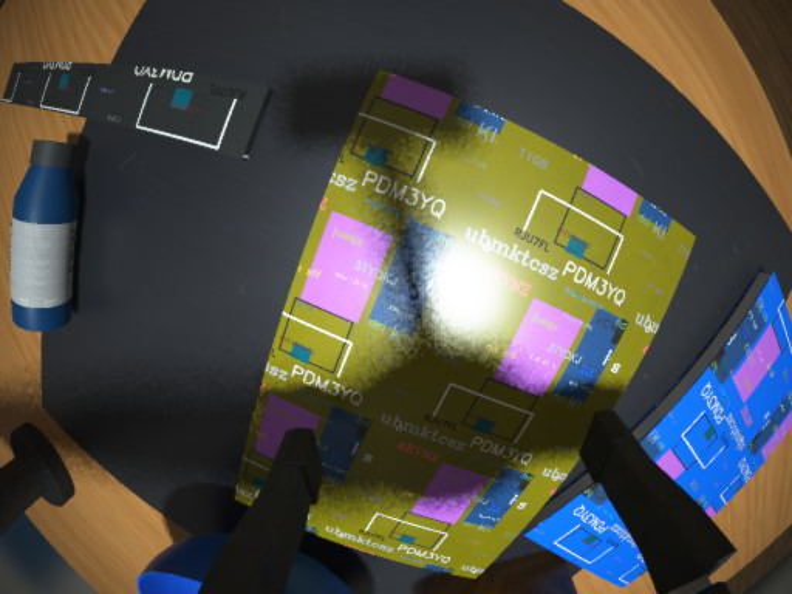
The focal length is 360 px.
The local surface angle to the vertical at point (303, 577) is 19 degrees.
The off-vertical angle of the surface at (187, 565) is 3 degrees.
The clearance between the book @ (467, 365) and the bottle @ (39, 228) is 13.7 centimeters.
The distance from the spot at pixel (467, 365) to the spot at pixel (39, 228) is 22.7 centimeters.
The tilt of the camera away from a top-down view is 13 degrees.
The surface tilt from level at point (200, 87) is 0 degrees.
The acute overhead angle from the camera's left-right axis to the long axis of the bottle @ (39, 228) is 73 degrees.
